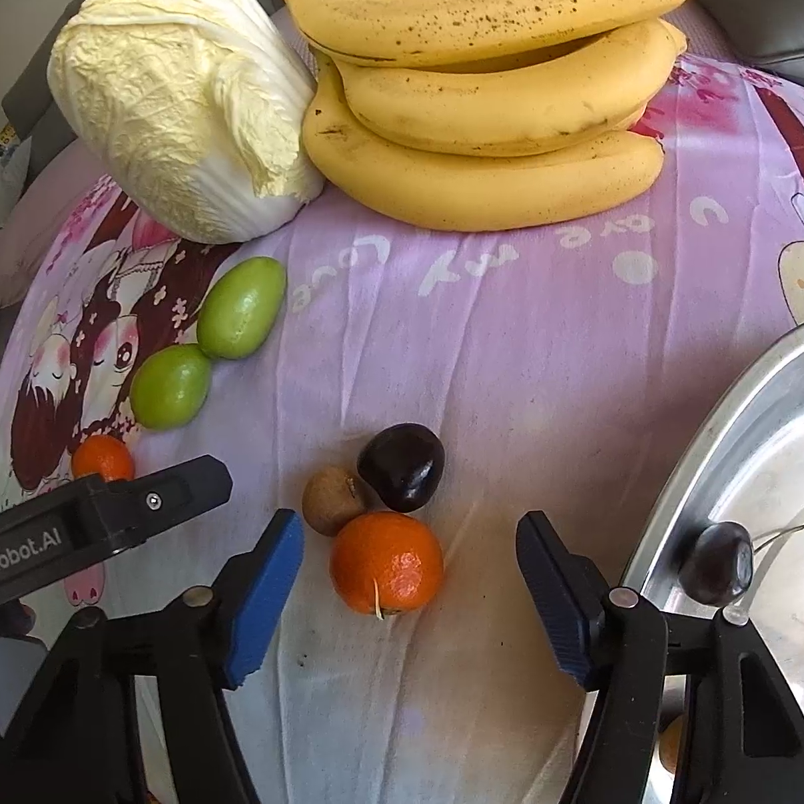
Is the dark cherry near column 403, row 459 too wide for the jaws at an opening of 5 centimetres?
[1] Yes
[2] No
[2] No

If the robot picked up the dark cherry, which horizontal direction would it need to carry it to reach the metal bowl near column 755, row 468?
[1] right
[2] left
[1] right

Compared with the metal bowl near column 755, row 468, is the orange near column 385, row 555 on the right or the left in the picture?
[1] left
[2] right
[1] left

